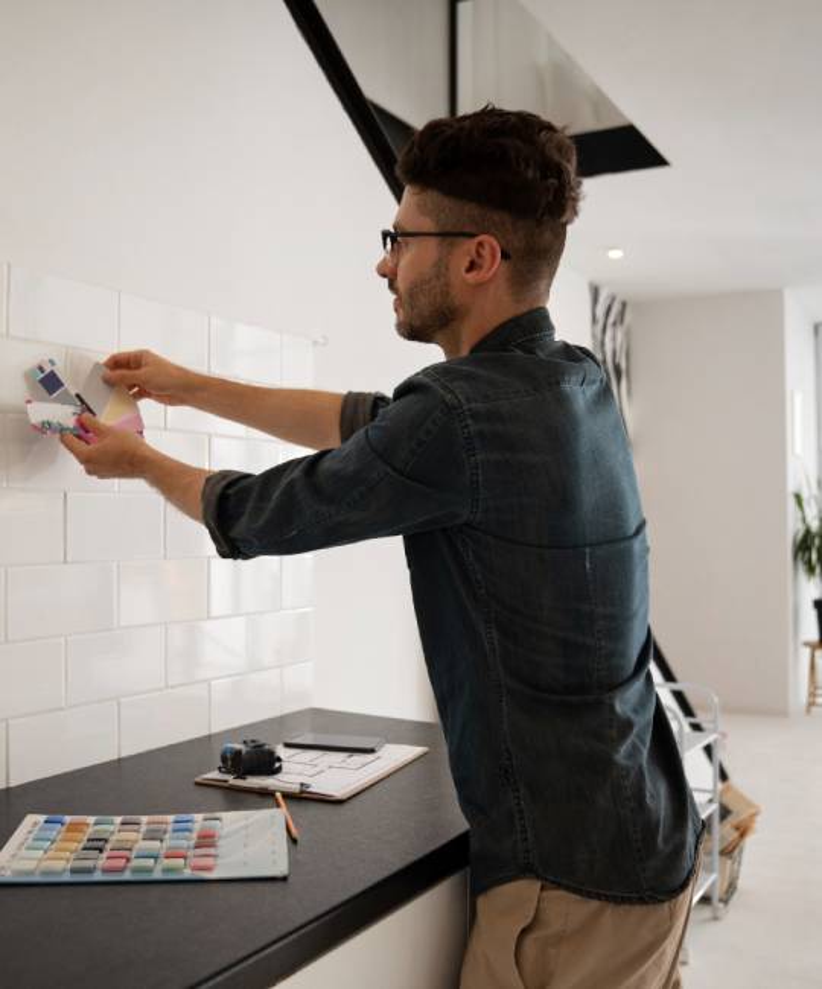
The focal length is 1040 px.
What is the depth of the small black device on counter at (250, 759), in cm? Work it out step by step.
Edges: (218, 765), (282, 759)
Real size across the line of sight ≈ 9.2 cm
Apparent size = sqrt((282 - 218)^2 + (765 - 759)^2) = 64 px
Depth = focal length * real size / apparent size = 1040 * 9.2 / 64 = 149.5 cm
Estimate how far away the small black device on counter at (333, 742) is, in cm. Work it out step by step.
Edges: (284, 740), (382, 747)
Real size across the line of sight ≈ 15.9 cm
Apparent size = sqrt((382 - 284)^2 + (747 - 740)^2) = 98 px
Depth = focal length * real size / apparent size = 1040 * 15.9 / 98 = 168.7 cm
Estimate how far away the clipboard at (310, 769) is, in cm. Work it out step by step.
Edges: (195, 782), (426, 748)
Real size across the line of sight ≈ 34.2 cm
Apparent size = sqrt((426 - 195)^2 + (782 - 748)^2) = 233 px
Depth = focal length * real size / apparent size = 1040 * 34.2 / 233 = 152.7 cm
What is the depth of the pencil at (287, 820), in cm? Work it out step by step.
Edges: (277, 791), (297, 844)
Real size across the line of sight ≈ 6.9 cm
Apparent size = sqrt((297 - 277)^2 + (844 - 791)^2) = 57 px
Depth = focal length * real size / apparent size = 1040 * 6.9 / 57 = 125.9 cm
